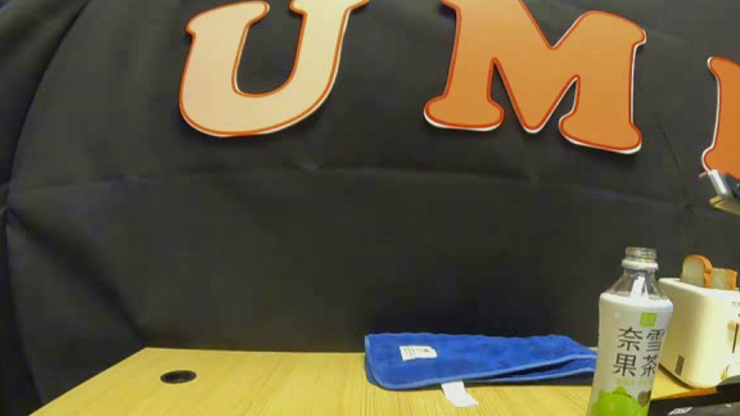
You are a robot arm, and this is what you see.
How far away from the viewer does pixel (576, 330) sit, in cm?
61.1 centimetres.
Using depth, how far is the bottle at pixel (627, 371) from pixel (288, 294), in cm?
52.8 centimetres.
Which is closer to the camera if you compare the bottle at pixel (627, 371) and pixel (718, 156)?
The bottle at pixel (627, 371).
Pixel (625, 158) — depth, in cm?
57.8 centimetres.
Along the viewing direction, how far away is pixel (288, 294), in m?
0.650 metres.
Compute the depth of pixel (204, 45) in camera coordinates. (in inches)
24.6 inches.
